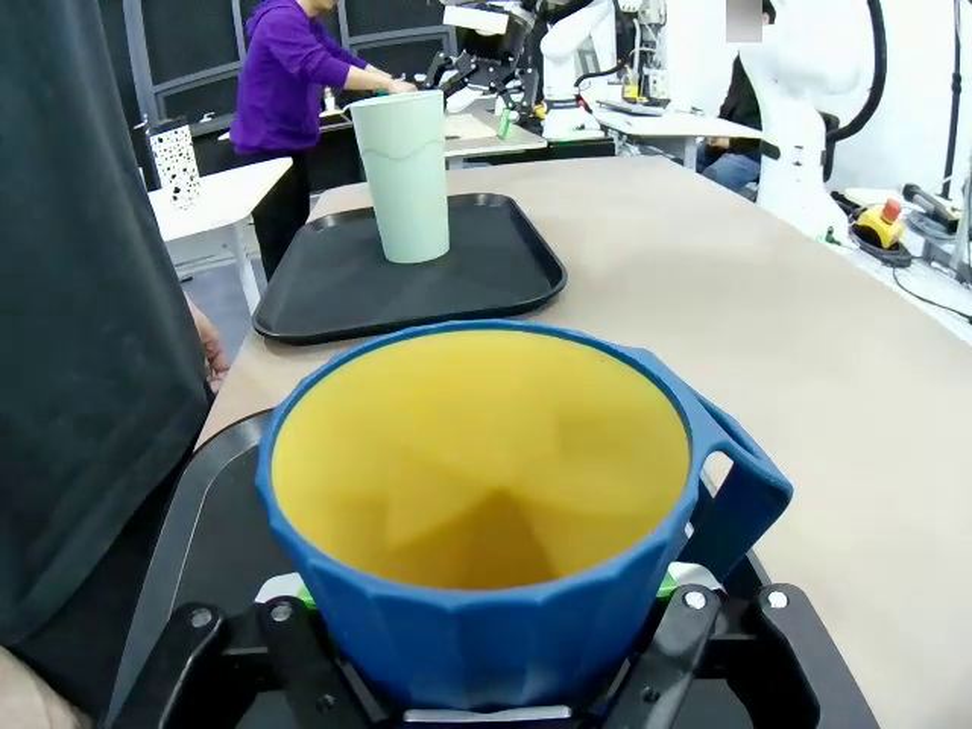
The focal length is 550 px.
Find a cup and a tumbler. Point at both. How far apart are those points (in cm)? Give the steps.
Cup: pixel (486, 530), depth ~ 14.8 cm
Tumbler: pixel (403, 175), depth ~ 46.7 cm
Offset across the image ~ 23.2 cm
Depth offset = 46.7 - 14.8 = 31.9 cm
Distance = sqrt(offset across the image**2 + depth offset**2) = sqrt(23.2**2 + 31.9**2) = 39.4 cm
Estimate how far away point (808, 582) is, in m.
0.192
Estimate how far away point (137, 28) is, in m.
3.187
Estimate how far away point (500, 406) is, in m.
0.134
